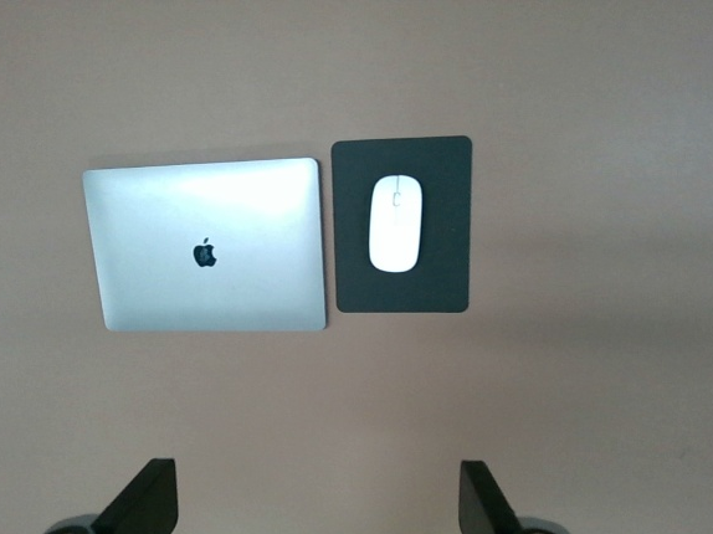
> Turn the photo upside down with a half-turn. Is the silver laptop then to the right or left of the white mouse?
Right.
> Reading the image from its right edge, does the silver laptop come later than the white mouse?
Yes.
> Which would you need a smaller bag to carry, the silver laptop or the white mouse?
The white mouse.
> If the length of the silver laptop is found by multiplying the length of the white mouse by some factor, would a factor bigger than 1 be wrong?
No.
